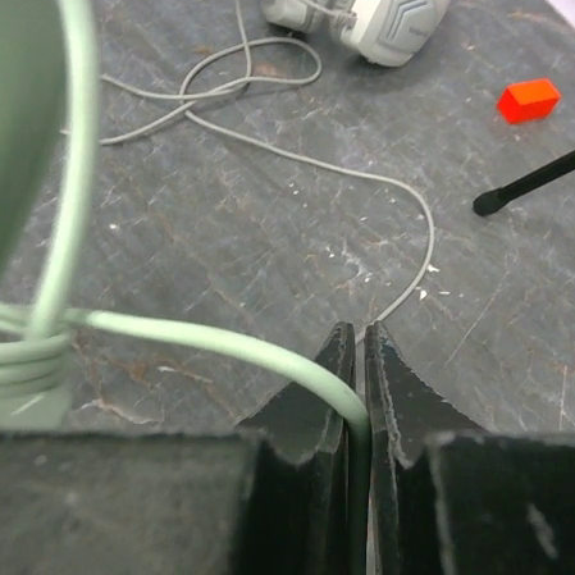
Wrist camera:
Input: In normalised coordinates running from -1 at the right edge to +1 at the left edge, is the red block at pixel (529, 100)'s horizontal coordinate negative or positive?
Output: Negative.
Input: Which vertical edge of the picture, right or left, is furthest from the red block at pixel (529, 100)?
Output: Left.
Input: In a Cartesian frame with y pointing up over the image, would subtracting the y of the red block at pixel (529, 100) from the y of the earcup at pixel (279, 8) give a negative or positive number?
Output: Positive.
